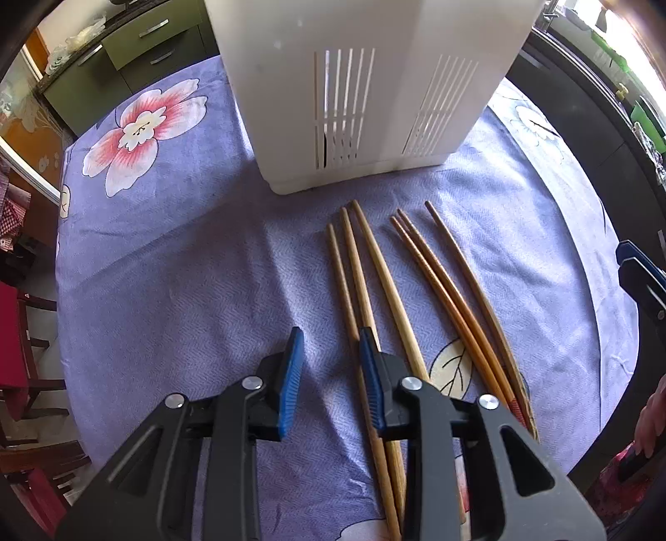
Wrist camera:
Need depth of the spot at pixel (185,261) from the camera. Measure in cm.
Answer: about 14.4 centimeters
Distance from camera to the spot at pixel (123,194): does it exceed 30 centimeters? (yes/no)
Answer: no
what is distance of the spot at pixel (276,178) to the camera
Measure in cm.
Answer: about 13.7 centimeters
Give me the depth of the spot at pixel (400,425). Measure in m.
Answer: about 0.065 meters
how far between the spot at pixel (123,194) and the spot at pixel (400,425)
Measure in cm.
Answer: about 24.6 centimeters
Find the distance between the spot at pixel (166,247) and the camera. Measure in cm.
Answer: about 14.6 centimeters
